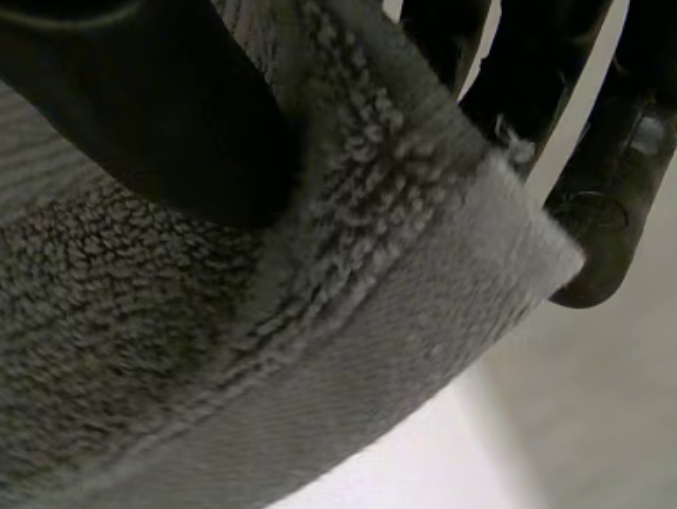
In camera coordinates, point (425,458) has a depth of 21 inches.
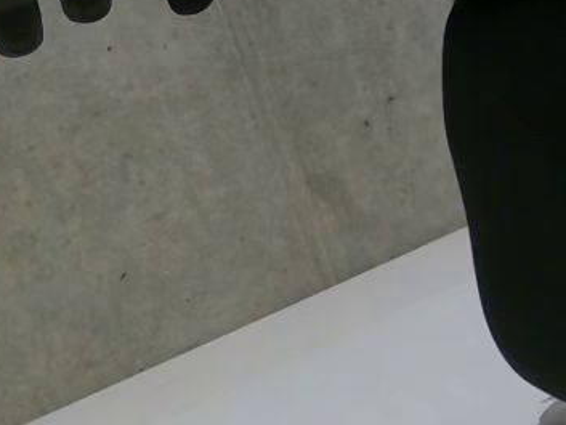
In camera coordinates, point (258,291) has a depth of 27 inches.
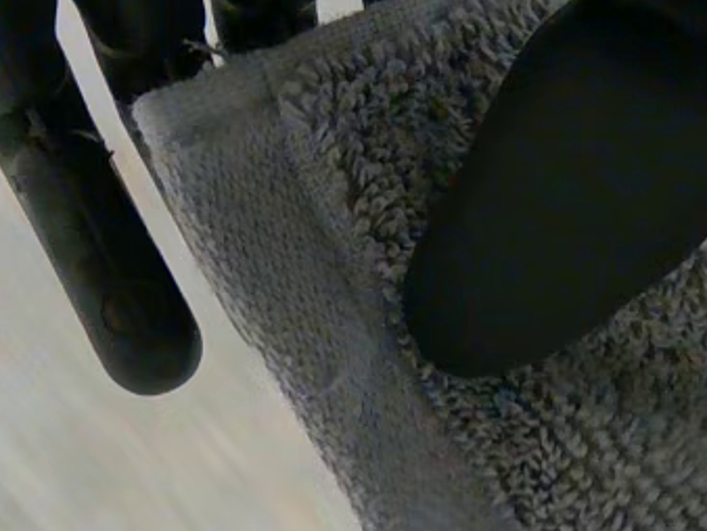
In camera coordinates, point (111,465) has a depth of 21 inches.
